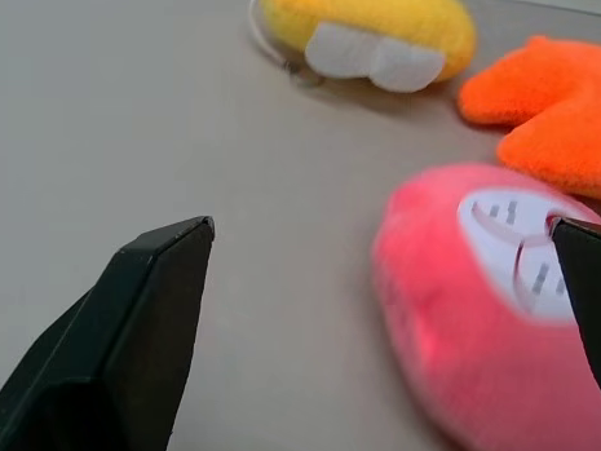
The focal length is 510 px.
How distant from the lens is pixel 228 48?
244 millimetres

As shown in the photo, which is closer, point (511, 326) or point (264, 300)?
point (511, 326)

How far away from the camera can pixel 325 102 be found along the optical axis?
0.23m

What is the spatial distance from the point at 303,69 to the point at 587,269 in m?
0.18

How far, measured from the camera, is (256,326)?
0.16m

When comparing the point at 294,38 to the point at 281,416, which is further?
the point at 294,38

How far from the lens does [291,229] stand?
181mm

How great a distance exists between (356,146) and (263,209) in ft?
0.18

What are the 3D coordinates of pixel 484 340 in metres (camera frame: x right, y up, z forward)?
(0.045, -0.028, 0.123)

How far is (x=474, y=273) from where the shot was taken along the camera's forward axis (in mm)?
127

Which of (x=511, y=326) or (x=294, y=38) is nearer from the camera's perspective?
(x=511, y=326)

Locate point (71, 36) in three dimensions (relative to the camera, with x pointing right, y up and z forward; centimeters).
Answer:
(-10.2, 8.5, 23.1)

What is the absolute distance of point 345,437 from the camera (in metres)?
0.14

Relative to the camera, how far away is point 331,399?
14.4cm

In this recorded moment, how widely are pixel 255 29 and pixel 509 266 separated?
0.586ft

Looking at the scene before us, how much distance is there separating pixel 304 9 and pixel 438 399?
0.557 feet

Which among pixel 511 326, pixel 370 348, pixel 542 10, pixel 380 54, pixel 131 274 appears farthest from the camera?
pixel 542 10

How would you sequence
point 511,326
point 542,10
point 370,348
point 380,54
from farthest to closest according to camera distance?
1. point 542,10
2. point 380,54
3. point 370,348
4. point 511,326

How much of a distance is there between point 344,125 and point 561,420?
144mm

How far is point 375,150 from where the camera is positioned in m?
0.21

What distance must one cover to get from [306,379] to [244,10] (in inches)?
7.98

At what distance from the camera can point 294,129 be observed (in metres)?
0.21

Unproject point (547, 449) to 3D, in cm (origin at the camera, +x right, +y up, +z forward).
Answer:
(6.0, -5.5, 12.1)
